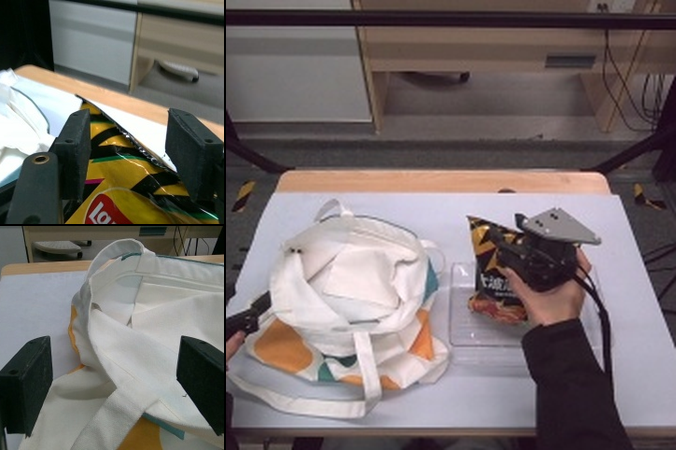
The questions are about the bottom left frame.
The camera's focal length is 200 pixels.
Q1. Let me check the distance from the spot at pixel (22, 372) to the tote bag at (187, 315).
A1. about 25.9 cm

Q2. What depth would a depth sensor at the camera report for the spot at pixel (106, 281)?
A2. about 24.8 cm

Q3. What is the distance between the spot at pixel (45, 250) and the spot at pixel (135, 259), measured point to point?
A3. about 175.6 cm

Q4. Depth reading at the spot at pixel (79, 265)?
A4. about 46.9 cm

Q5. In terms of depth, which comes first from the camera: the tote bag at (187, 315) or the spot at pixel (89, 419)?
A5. the spot at pixel (89, 419)

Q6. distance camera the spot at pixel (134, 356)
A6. about 18.6 cm

